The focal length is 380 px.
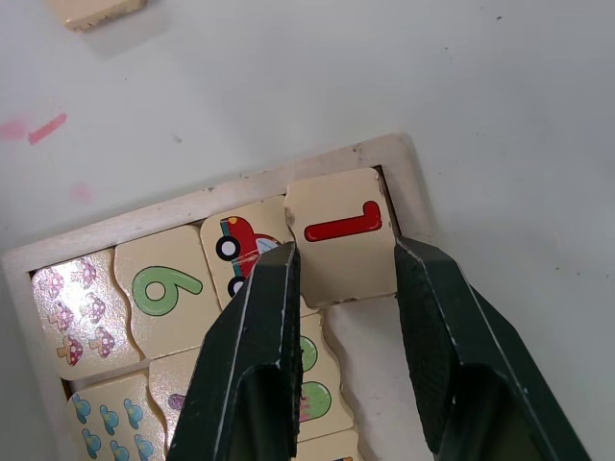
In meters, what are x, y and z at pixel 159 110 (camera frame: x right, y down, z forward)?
(-0.044, -0.036, 0.112)

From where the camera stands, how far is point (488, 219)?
0.352ft

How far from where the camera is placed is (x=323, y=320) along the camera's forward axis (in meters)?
0.108

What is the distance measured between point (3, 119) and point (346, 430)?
142mm

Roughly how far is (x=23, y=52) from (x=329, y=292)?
119 mm

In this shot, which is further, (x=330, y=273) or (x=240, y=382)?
(x=330, y=273)

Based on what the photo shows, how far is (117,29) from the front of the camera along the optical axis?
0.112 meters

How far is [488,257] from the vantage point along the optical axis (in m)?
0.107

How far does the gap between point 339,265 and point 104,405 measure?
0.278 feet

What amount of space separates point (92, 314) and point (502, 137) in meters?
0.132

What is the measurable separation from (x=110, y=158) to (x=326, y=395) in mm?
96

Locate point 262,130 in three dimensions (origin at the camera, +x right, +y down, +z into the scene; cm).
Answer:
(-1.3, -2.9, 11.0)

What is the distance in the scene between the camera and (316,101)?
0.109 metres

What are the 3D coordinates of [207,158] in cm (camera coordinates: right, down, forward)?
(-3.0, -2.1, 11.2)

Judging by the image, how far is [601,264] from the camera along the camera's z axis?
0.347 feet

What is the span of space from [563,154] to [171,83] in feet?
0.382

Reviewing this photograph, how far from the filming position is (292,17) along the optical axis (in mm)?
109

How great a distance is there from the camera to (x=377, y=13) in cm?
10.7

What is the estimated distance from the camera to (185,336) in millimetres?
111
